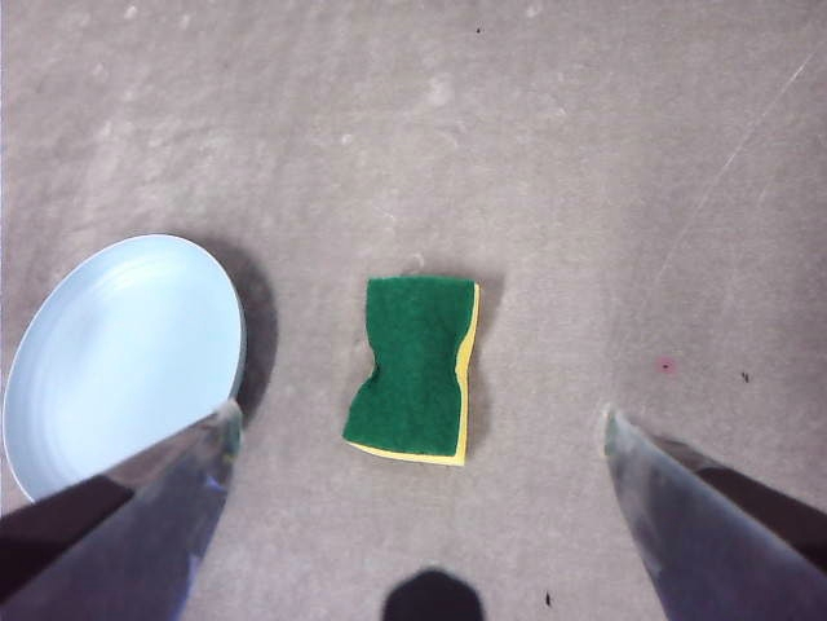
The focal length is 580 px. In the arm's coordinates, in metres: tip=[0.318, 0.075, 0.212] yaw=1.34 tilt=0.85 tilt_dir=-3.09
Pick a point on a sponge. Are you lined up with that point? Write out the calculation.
Sponge: at (408, 410)
Where the gripper would land if lowered straight down: (535, 511)
Offset right in the image ≈ -0.060 m
Offset up in the image ≈ 0.050 m
Image right, in the arm's axes = (cos(yaw), sin(yaw)) = (cos(1.34), sin(1.34)) = (0.229, 0.973)
Image up, in the arm's axes = (-sin(yaw), cos(yaw)) = (-0.973, 0.229)
Move = offset right × image right + offset up × image up = -0.060 × (0.229, 0.973) + 0.050 × (-0.973, 0.229) = (-0.062, -0.047) m
New position = tip + move = (0.318, 0.075) + (-0.062, -0.047) = (0.256, 0.028) m
Distance to move = √((-0.062)² + (-0.047)²) = 0.078 m
Lined up (within 0.02 m)? 0.078 ≥ 0.02, so no
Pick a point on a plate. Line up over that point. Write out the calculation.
Plate: at (131, 352)
Where the gripper would land if lowered straight down: (535, 511)
Offset right in the image ≈ -0.283 m
Offset up in the image ≈ 0.116 m
Image right, in the arm's axes = (cos(yaw), sin(yaw)) = (cos(1.34), sin(1.34)) = (0.229, 0.973)
Image up, in the arm's axes = (-sin(yaw), cos(yaw)) = (-0.973, 0.229)
Move = offset right × image right + offset up × image up = -0.283 × (0.229, 0.973) + 0.116 × (-0.973, 0.229) = (-0.178, -0.249) m
New position = tip + move = (0.318, 0.075) + (-0.178, -0.249) = (0.140, -0.174) m
Distance to move = √((-0.178)² + (-0.249)²) = 0.306 m
Lined up before moving (within 0.02 m)? 0.306 ≥ 0.02, so no
